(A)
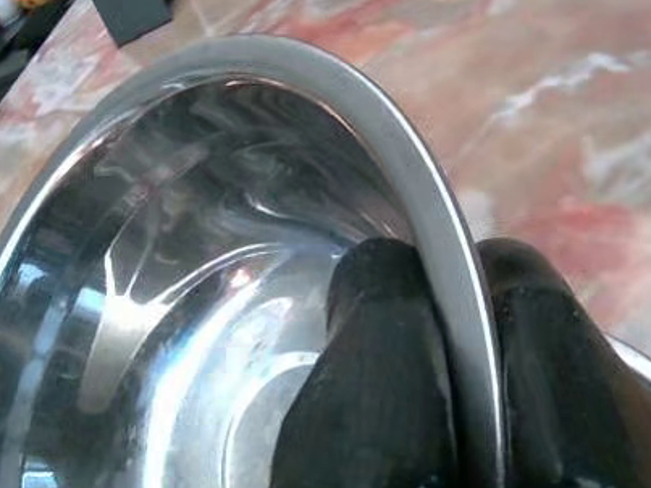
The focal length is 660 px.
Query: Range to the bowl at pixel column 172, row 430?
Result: approximately 0.162 m
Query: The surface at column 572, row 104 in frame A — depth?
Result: approximately 0.264 m
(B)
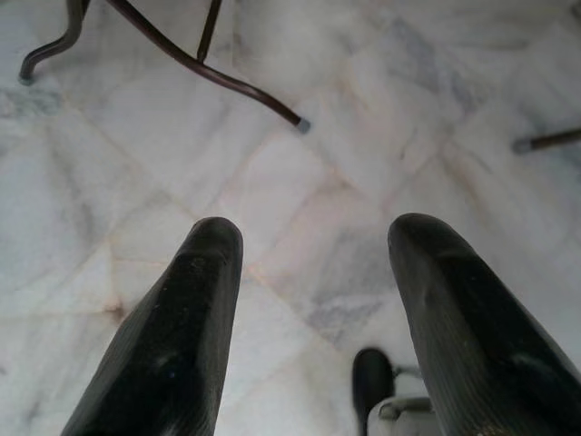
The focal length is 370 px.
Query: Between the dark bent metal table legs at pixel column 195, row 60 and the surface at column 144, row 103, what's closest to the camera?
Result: the dark bent metal table legs at pixel column 195, row 60
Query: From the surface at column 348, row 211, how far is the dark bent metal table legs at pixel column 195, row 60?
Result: approximately 0.377 m
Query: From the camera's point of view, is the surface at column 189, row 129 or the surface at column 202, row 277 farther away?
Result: the surface at column 189, row 129
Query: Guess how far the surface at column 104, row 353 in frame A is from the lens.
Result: approximately 0.169 m
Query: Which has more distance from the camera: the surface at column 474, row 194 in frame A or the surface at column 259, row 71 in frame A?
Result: the surface at column 474, row 194 in frame A
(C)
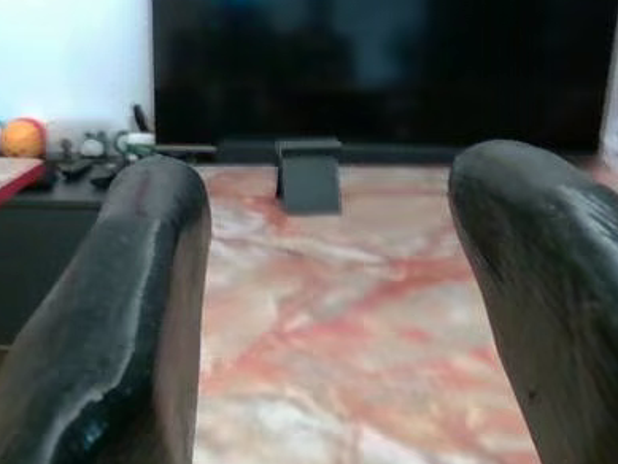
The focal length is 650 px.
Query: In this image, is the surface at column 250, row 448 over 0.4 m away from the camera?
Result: no
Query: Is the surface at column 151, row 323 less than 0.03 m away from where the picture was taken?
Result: no
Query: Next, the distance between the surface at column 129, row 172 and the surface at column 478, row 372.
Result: approximately 0.336 m
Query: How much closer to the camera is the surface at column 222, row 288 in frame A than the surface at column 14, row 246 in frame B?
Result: 0.547 m
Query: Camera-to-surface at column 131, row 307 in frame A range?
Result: approximately 0.169 m
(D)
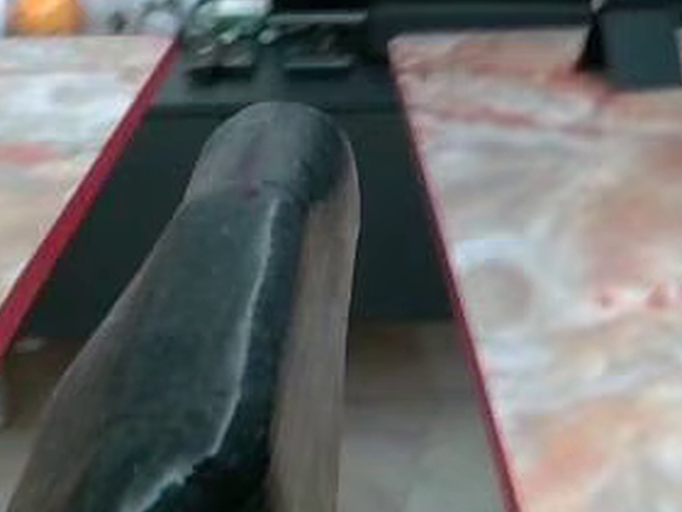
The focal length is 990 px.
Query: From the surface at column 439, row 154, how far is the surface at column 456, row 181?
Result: approximately 0.050 m
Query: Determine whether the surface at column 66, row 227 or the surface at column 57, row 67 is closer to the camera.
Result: the surface at column 66, row 227
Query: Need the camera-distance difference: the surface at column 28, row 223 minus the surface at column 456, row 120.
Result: approximately -0.132 m
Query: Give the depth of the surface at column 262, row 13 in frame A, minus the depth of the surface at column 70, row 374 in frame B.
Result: -0.133 m
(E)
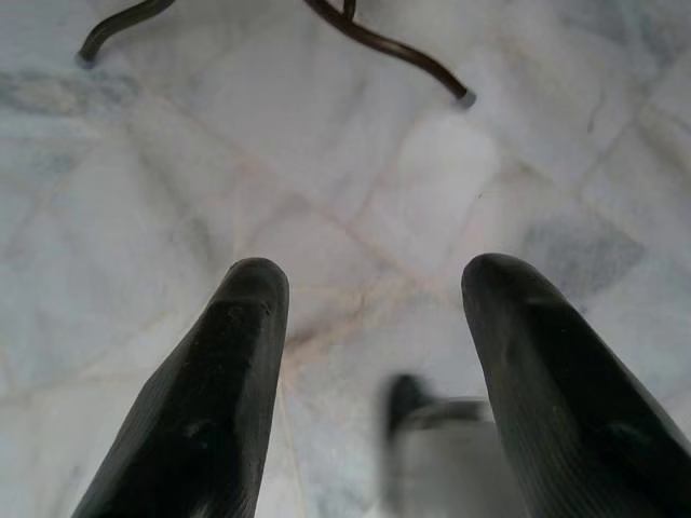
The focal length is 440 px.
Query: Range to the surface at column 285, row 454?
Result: approximately 0.609 m
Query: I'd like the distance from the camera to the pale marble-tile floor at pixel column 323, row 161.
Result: approximately 0.681 m
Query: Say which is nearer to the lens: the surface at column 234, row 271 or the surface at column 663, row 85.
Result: the surface at column 234, row 271
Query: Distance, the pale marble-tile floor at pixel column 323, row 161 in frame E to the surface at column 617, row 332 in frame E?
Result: approximately 0.504 m
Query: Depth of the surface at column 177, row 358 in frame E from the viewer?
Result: approximately 0.064 m
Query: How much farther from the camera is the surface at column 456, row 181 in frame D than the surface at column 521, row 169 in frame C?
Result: 0.462 m
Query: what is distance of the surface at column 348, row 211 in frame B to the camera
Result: approximately 0.689 m
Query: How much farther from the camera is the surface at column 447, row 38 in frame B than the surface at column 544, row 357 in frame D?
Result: 0.456 m
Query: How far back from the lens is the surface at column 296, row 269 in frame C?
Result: approximately 0.535 m
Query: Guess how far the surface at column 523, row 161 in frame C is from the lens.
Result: approximately 0.089 m
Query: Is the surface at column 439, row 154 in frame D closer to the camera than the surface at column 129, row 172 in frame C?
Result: no
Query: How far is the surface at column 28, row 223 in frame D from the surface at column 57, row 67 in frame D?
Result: approximately 0.358 m
